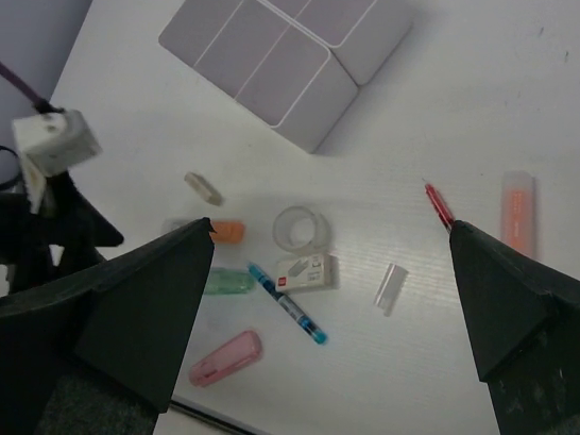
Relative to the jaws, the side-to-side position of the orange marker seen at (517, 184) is fifteen centimetres right.
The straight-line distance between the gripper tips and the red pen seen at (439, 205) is twenty-four centimetres.
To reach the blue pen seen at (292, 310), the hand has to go left.
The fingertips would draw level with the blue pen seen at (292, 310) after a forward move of eight centimetres.
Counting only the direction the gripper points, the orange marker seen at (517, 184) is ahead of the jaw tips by fourteen centimetres.
